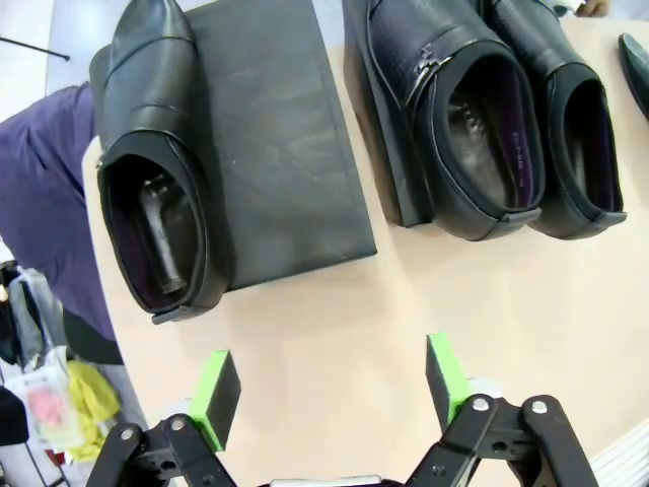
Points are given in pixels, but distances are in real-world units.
### What is the distance between the point at (576,419) and the point at (508,311), measured point to point?
6.7 inches

### What is the distance between the point at (522,333) and the point at (506,420), measured point to point?
11.6 inches

### What is the distance between the point at (328,322) and the point at (316,347), measured point to point?
1.1 inches

### Which one is closer to the lens, the point at (316,347) or the point at (506,420), in this image?
The point at (506,420)

### In terms of depth, which comes first from the camera: the point at (508,311) or the point at (183,435)?
The point at (183,435)

### Say the depth of the point at (576,419).
12.8 inches

### Tell me how far into the scene the point at (522,333) sits, measured from the camera.
13.5 inches

### The point at (328,322) — depth?
14.3 inches

